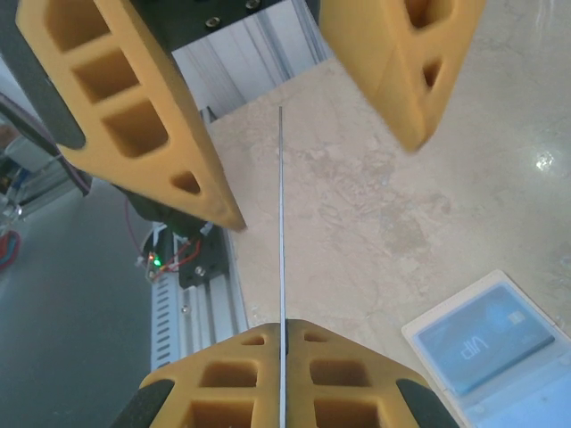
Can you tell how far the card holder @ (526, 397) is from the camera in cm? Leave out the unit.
25.7
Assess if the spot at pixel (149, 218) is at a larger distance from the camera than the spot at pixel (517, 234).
yes
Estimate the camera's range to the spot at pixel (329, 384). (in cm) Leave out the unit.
7.3
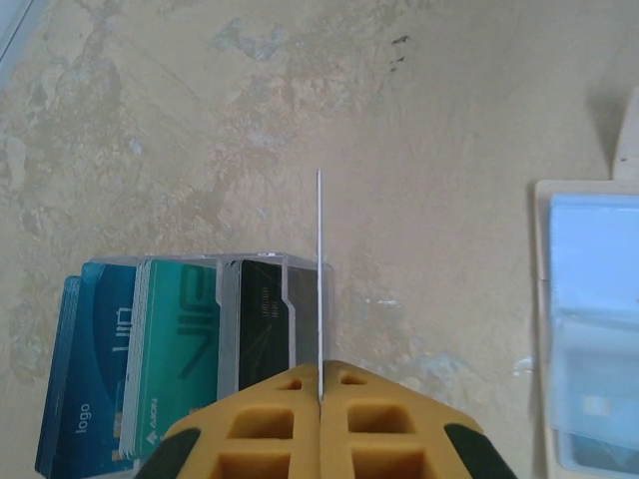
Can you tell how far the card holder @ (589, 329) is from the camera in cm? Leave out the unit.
19.8
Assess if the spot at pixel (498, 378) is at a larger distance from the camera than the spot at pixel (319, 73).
no
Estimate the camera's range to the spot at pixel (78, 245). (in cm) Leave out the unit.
27.7
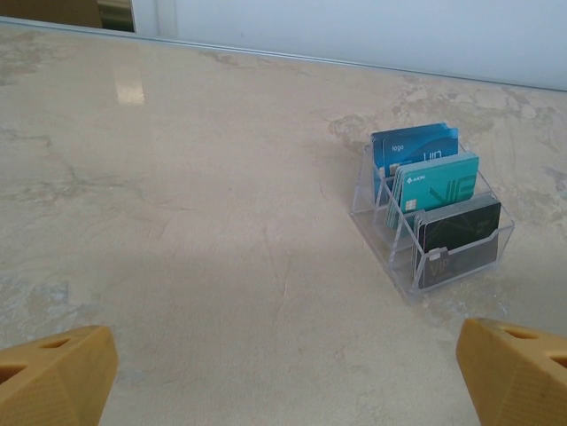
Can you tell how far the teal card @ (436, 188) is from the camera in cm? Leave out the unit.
28.7
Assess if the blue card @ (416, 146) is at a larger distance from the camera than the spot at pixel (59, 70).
no
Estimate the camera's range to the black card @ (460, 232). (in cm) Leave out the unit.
27.2
